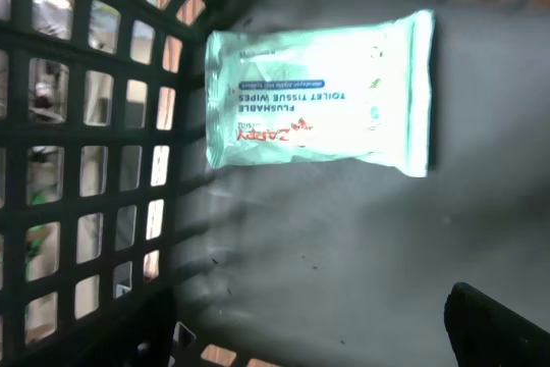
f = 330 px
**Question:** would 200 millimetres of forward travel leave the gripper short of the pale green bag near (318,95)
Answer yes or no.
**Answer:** no

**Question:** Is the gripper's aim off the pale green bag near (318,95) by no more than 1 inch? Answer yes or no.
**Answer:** no

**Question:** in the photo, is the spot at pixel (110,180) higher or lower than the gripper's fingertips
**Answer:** higher

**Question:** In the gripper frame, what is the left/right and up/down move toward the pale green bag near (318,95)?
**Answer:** 6 millimetres right, 36 millimetres up

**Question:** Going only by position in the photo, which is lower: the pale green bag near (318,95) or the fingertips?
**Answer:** the fingertips

